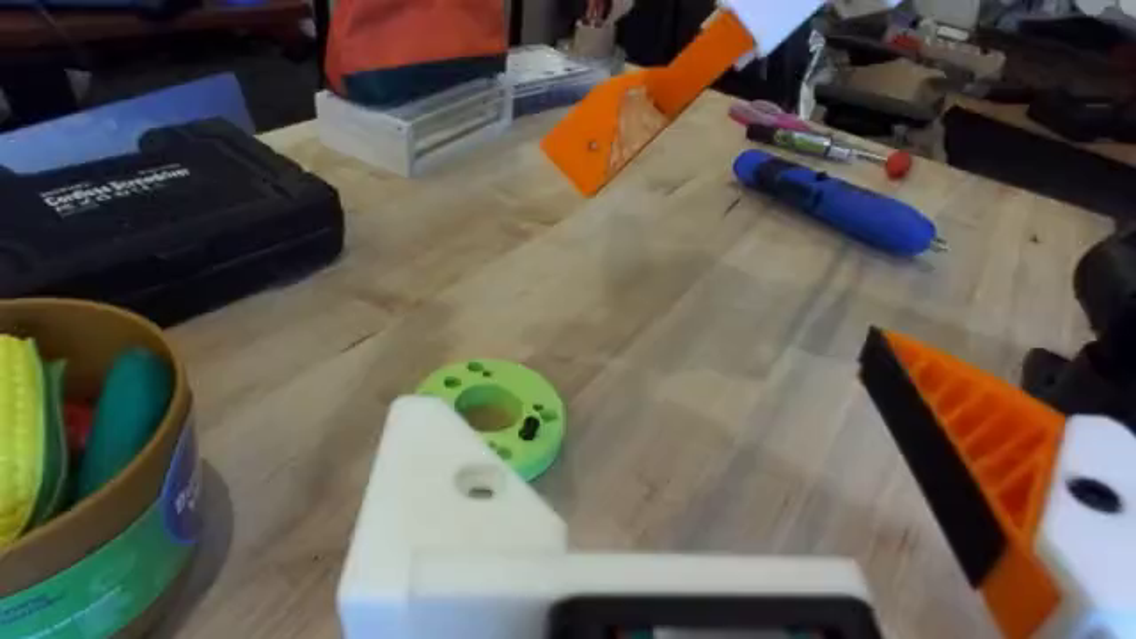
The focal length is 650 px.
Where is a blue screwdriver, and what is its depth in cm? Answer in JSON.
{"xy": [870, 215], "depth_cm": 60.4}
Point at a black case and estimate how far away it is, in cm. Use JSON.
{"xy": [164, 229], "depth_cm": 39.0}
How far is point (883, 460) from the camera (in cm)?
39.9
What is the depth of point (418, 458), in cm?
11.4
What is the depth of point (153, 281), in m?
0.39
